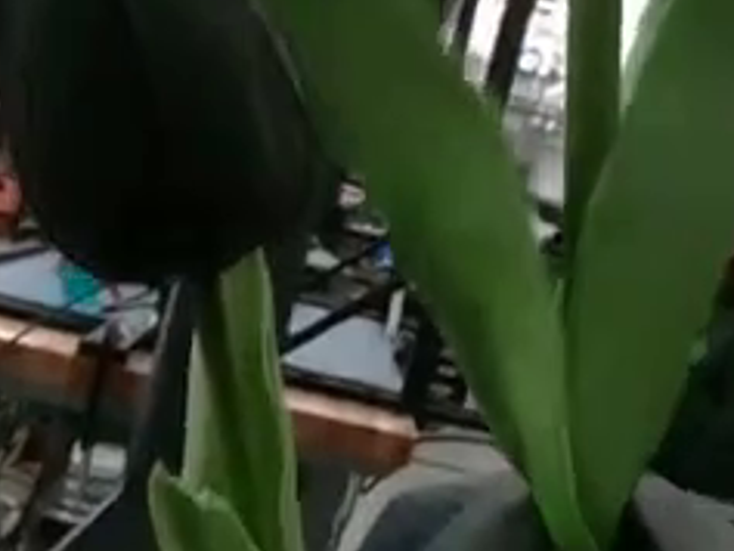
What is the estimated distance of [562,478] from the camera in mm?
96

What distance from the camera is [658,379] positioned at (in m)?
0.10

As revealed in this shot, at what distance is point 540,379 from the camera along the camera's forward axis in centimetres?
9.7

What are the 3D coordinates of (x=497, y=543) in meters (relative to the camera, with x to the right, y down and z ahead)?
(0.011, 0.023, 0.083)

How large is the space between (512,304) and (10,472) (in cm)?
238.5

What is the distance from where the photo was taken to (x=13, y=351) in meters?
1.32

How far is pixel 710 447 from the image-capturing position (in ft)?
5.34

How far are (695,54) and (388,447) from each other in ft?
4.13

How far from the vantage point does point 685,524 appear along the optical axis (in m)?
0.09

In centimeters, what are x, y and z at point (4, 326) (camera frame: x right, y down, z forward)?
(-46.7, 7.0, 137.8)

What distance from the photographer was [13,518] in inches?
91.28

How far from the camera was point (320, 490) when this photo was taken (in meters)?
1.40

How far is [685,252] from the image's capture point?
0.10 metres

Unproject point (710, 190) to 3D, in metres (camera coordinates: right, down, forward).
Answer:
(0.034, -0.008, 0.096)
